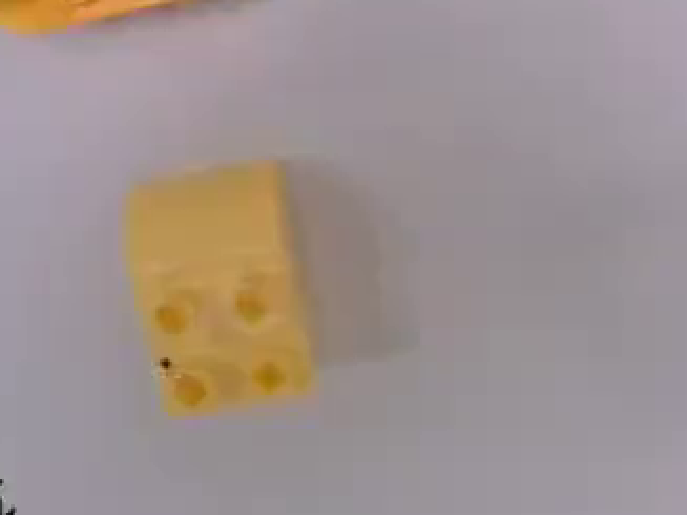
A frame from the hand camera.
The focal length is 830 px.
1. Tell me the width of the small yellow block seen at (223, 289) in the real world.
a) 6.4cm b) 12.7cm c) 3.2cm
c
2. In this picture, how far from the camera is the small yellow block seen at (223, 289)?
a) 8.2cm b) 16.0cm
b
